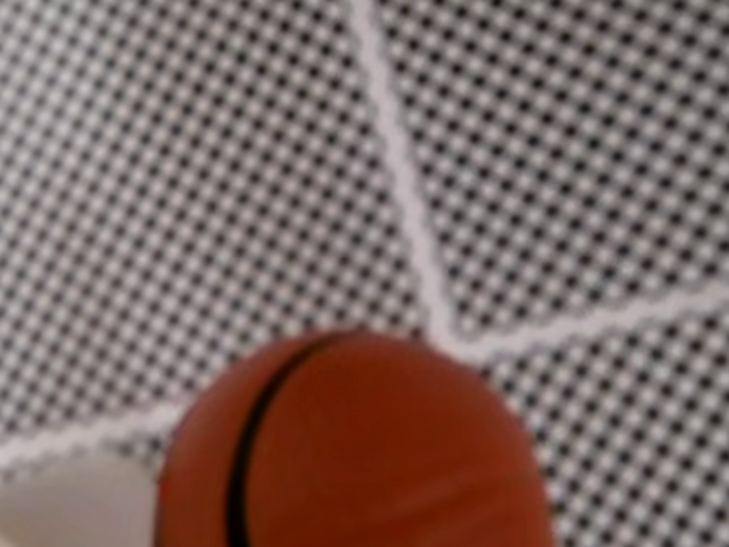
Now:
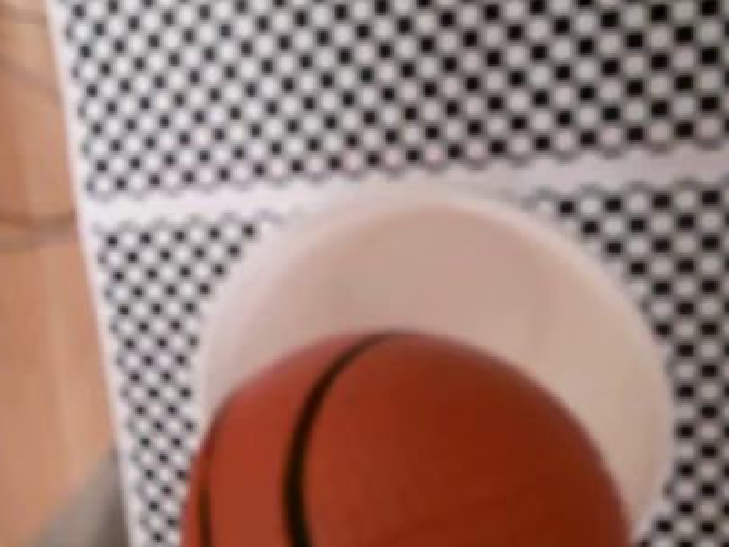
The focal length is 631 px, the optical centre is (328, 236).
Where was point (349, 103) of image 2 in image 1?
[17, 376]
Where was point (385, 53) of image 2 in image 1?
[39, 335]
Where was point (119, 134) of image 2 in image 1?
out of view
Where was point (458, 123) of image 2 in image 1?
[101, 382]
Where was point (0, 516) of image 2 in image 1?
out of view
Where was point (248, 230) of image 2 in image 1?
out of view
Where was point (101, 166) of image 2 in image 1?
out of view
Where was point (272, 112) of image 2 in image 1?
out of view
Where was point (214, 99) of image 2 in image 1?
out of view
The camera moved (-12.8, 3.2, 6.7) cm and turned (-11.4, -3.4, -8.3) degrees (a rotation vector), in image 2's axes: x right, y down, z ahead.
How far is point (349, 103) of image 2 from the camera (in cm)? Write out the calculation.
In image 1: (17, 376)
Lens distortion: small
Without the rotation = (17, 376) rotated by (11.4, 3.4, 8.3) degrees = (60, 205)
Parallax in x = 60 - 349 = -289 px
Pixels from centre = 60 - 328 = -268 px
Depth = (focal length × move right - pixels from centre × move ahead) / parallax = (631 × (-12.8) - (-268) × 6.7) / (-289) = (-8076.8 - (-1795.6)) / (-289) = -6281.2 / (-289) = 21.7 cm
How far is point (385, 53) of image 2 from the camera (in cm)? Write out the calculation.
In image 1: (39, 335)
Lens distortion: small
Without the rotation = (39, 335) rotated by (11.4, 3.4, 8.3) degrees = (82, 169)
Parallax in x = 82 - 385 = -303 px
Pixels from centre = 82 - 328 = -246 px
Depth = (focal length × move right - pixels from centre × move ahead) / parallax = (631 × (-12.8) - (-246) × 6.7) / (-303) = (-8076.8 - (-1648.2)) / (-303) = -6428.6 / (-303) = 21.2 cm
